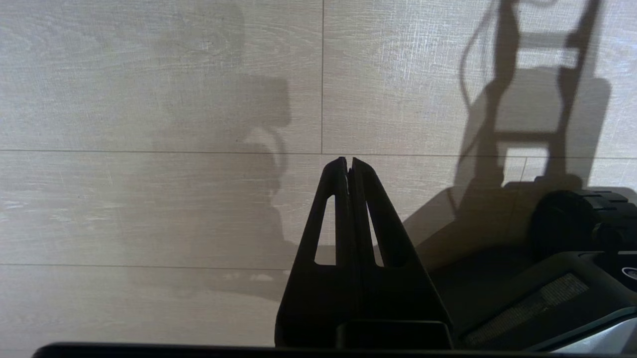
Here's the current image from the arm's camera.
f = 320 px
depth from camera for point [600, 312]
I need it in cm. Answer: 24.4 cm.
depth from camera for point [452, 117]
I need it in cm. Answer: 42.4 cm.
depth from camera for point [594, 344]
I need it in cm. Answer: 24.4 cm.
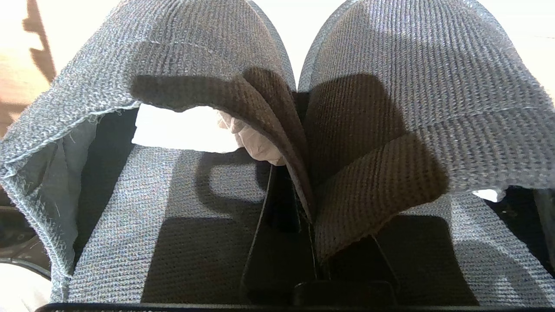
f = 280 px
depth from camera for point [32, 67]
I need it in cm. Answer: 40.2 cm.
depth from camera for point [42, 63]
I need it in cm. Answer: 40.0 cm.
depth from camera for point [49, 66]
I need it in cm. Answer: 40.1 cm.
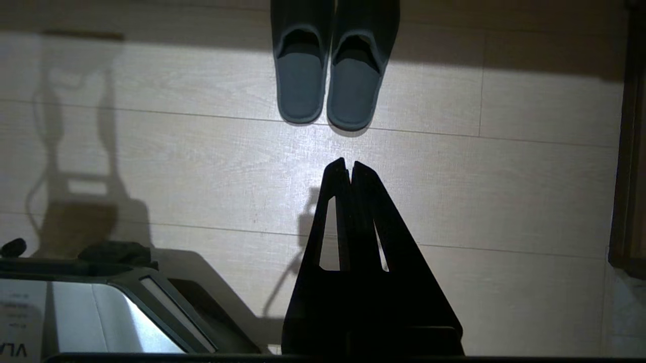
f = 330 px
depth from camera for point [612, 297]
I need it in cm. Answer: 56.5 cm.
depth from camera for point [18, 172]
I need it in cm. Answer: 57.1 cm.
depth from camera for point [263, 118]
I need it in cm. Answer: 57.5 cm.
